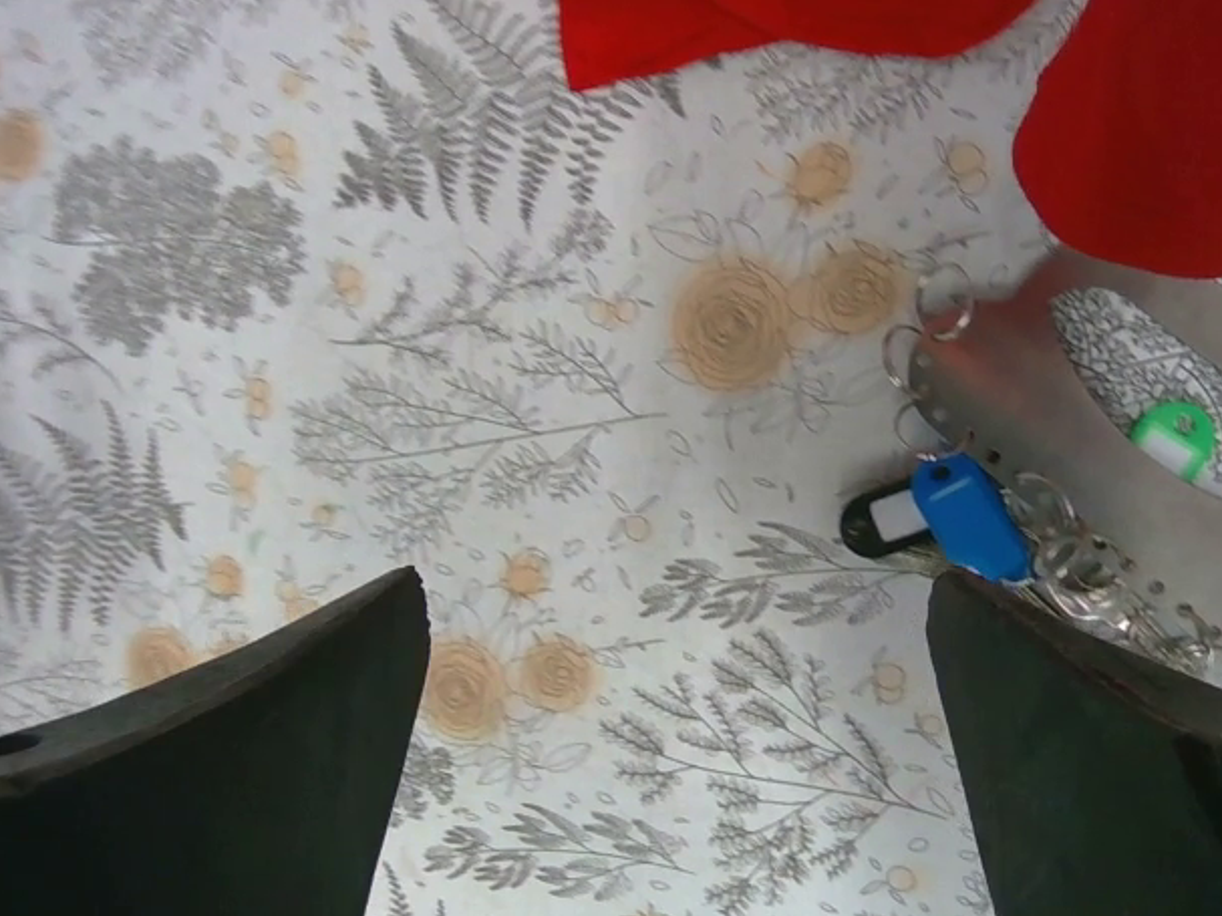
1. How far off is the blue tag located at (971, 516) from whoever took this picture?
Approximately 26.8 centimetres.
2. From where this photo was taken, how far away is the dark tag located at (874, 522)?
Approximately 28.0 centimetres.
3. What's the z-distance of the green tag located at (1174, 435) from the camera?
Approximately 25.7 centimetres.
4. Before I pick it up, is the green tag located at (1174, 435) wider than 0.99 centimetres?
Yes.
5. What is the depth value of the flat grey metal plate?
Approximately 25.8 centimetres.
